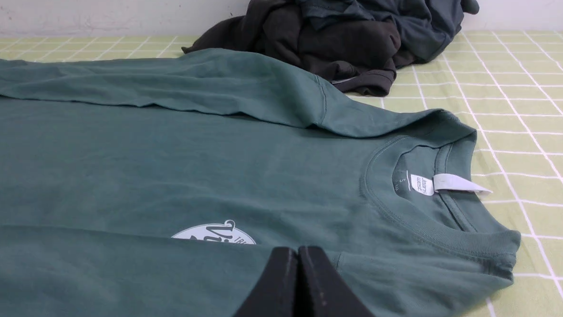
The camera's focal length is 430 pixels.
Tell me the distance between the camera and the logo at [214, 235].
Depth: 13 inches.
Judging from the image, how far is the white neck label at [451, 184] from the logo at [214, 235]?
About 8 inches, straight-line.
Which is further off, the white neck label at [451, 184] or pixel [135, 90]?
Pixel [135, 90] sits farther back.
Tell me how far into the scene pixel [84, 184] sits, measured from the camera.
Looks like 16 inches.
